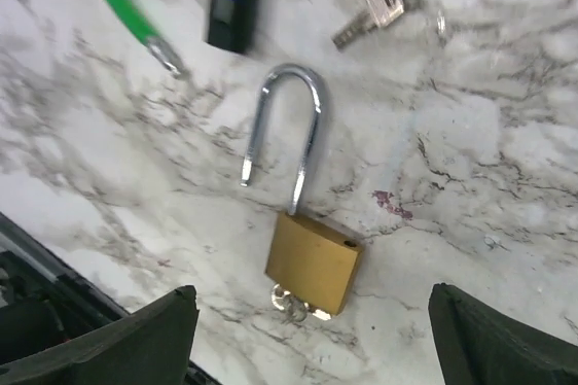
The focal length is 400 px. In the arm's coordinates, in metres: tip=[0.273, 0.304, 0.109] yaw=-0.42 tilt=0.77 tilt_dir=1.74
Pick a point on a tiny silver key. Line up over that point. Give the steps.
Tiny silver key: at (385, 8)
Where the gripper would land: (398, 241)
Error right in the image ≈ -0.005 m
Error up in the image ≈ 0.117 m
Image right, in the arm's axes = (cos(yaw), sin(yaw)) = (cos(-0.42), sin(-0.42)) = (0.913, -0.408)
Image up, in the arm's axes = (-sin(yaw), cos(yaw)) = (0.408, 0.913)
Move = error right × image right + error up × image up = -0.005 × (0.913, -0.408) + 0.117 × (0.408, 0.913) = (0.043, 0.109) m
Target = tip + move = (0.273, 0.304) + (0.043, 0.109) = (0.316, 0.413) m
Length of the move = √(0.043² + 0.109²) = 0.117 m
Lined up before moving (within 0.02 m)? 0.117 ≥ 0.02, so no
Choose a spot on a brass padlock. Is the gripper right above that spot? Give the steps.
Brass padlock: at (314, 259)
Where the gripper would land: (398, 241)
Error right in the image ≈ -0.044 m
Error up in the image ≈ -0.011 m
Image right, in the arm's axes = (cos(yaw), sin(yaw)) = (cos(-0.42), sin(-0.42)) = (0.913, -0.408)
Image up, in the arm's axes = (-sin(yaw), cos(yaw)) = (0.408, 0.913)
Move = error right × image right + error up × image up = -0.044 × (0.913, -0.408) + (-0.011) × (0.408, 0.913) = (-0.045, 0.008) m
Target = tip + move = (0.273, 0.304) + (-0.045, 0.008) = (0.228, 0.312) m
Length of the move = √((-0.045)² + 0.008²) = 0.046 m
Lined up (within 0.02 m)? 0.046 ≥ 0.02, so no
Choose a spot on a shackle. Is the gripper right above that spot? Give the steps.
Shackle: at (284, 70)
Where the gripper would land: (398, 241)
Error right in the image ≈ -0.067 m
Error up in the image ≈ 0.095 m
Image right, in the arm's axes = (cos(yaw), sin(yaw)) = (cos(-0.42), sin(-0.42)) = (0.913, -0.408)
Image up, in the arm's axes = (-sin(yaw), cos(yaw)) = (0.408, 0.913)
Move = error right × image right + error up × image up = -0.067 × (0.913, -0.408) + 0.095 × (0.408, 0.913) = (-0.022, 0.114) m
Target = tip + move = (0.273, 0.304) + (-0.022, 0.114) = (0.251, 0.418) m
Length of the move = √((-0.022)² + 0.114²) = 0.116 m
Lined up (within 0.02 m)? 0.116 ≥ 0.02, so no
